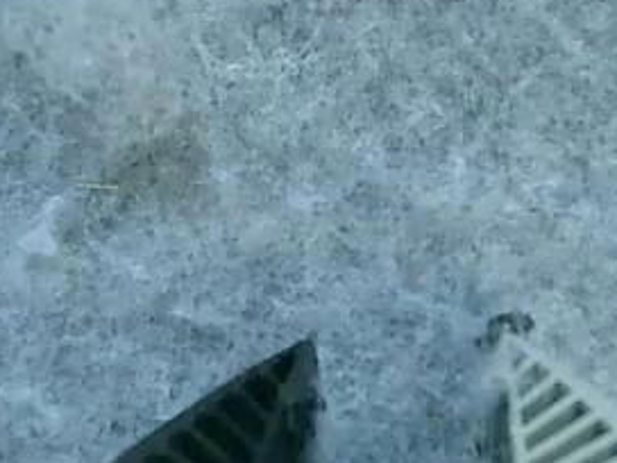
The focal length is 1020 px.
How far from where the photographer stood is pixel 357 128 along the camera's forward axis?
0.442 feet

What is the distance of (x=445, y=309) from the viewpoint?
131 millimetres

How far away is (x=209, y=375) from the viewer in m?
0.137

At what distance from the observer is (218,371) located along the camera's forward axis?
0.450ft

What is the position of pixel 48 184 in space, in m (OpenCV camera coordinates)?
(-0.036, -0.007, 0.144)

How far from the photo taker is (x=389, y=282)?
0.435 feet

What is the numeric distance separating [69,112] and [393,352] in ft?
0.184

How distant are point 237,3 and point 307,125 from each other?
0.020 metres

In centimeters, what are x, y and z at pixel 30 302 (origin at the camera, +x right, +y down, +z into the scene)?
(-3.8, 1.0, 14.4)

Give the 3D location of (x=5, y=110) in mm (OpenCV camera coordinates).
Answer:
(-43, -17, 147)

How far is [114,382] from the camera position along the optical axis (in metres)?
0.141

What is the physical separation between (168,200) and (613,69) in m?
0.061

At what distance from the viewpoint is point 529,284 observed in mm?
128

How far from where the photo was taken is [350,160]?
135 mm

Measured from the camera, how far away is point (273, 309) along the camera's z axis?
13.6 centimetres

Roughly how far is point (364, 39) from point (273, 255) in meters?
0.031

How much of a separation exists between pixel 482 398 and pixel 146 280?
0.048 metres

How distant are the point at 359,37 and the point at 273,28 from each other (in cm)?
1.2
